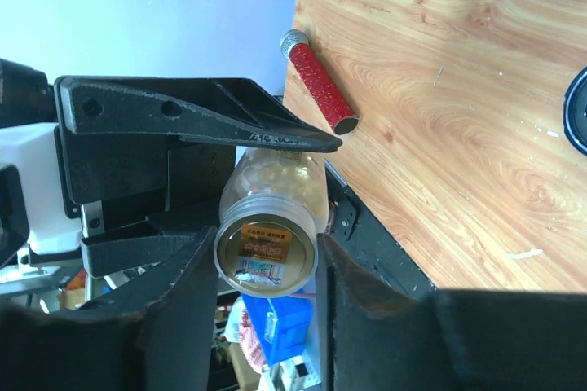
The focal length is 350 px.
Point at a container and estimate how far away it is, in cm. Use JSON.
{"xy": [272, 207], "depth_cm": 13.1}
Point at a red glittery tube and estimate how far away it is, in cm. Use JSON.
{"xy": [337, 112], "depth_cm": 50.7}
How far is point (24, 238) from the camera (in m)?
0.167
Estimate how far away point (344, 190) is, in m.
0.574
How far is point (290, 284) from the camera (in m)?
0.135
